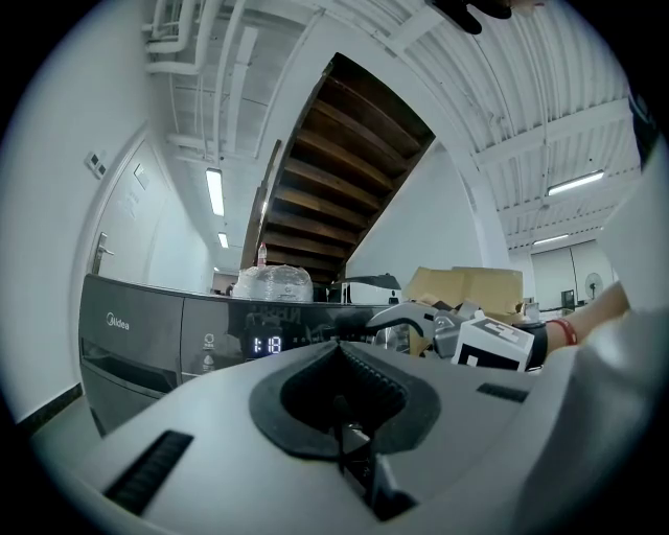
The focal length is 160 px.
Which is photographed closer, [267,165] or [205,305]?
[205,305]

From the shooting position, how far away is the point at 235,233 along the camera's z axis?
11.856ft

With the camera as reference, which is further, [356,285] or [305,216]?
[305,216]

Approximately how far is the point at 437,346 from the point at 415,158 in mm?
1945

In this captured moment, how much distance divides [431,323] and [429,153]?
2061mm

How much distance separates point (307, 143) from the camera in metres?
1.10

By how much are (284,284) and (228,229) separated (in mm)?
3426

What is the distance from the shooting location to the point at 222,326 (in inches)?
5.94

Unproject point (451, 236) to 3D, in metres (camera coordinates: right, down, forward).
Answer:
(1.033, -0.264, 1.209)

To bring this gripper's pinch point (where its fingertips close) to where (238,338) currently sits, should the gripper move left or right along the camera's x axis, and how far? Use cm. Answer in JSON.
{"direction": "left", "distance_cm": 11.9}

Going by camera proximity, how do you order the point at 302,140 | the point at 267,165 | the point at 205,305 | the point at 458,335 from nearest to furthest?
the point at 458,335 → the point at 205,305 → the point at 302,140 → the point at 267,165

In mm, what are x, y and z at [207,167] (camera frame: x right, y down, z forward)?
(-1586, -1228, 1448)

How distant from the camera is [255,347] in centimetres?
16.2

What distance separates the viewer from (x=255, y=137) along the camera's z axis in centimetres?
126.0

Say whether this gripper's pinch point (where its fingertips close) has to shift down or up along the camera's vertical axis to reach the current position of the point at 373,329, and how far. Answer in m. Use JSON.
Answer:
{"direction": "down", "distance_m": 0.037}

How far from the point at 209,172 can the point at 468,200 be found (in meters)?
2.80

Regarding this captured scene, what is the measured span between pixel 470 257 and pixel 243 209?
349.2 centimetres

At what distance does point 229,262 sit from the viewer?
13.771 ft

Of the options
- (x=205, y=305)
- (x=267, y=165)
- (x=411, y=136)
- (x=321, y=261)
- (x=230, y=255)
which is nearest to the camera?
(x=205, y=305)

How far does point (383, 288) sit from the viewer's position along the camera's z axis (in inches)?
50.54

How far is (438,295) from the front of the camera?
67.9 centimetres

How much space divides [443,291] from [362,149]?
4.607ft

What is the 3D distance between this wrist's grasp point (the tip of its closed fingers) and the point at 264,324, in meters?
0.11

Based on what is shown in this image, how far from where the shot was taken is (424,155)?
1437 millimetres

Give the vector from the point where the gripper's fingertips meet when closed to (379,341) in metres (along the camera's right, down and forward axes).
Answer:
(0.063, 0.066, 0.121)

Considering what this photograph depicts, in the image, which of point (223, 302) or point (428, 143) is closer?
point (223, 302)

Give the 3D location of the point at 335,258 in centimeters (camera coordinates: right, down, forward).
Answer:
(-0.2, -11.2, 229.7)
